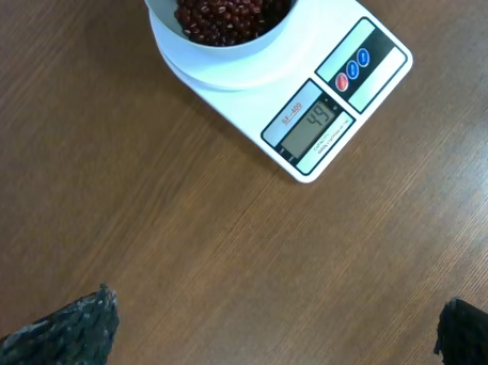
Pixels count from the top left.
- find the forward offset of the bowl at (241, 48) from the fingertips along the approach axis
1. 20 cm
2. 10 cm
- 1
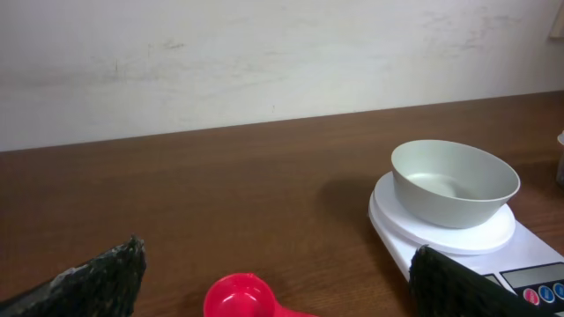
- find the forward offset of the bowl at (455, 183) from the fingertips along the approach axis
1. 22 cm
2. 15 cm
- 1
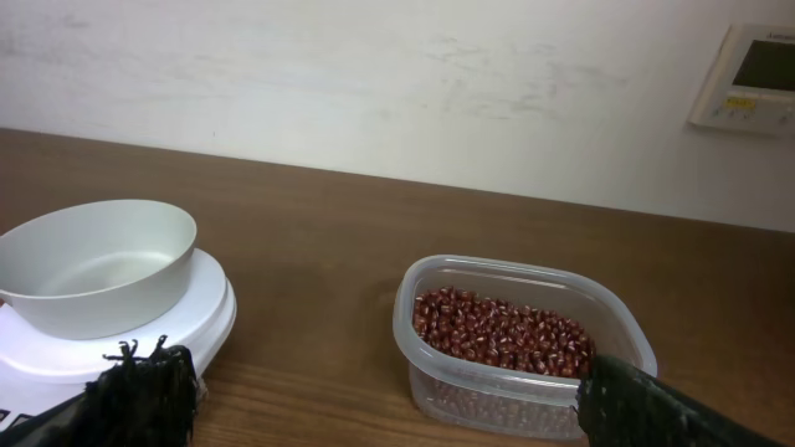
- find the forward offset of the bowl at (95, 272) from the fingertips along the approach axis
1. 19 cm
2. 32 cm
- 1
